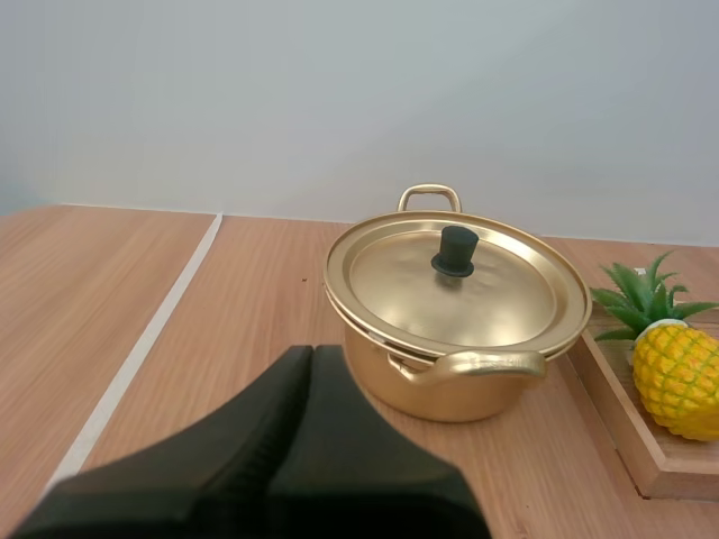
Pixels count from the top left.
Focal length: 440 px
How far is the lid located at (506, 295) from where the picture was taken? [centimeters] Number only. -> 26.9
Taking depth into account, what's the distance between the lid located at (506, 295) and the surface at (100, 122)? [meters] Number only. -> 0.422
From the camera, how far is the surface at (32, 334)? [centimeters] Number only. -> 31.4
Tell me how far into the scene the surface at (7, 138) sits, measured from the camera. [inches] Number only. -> 17.4
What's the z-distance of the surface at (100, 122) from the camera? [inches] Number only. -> 17.1
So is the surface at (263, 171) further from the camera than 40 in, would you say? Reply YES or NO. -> NO
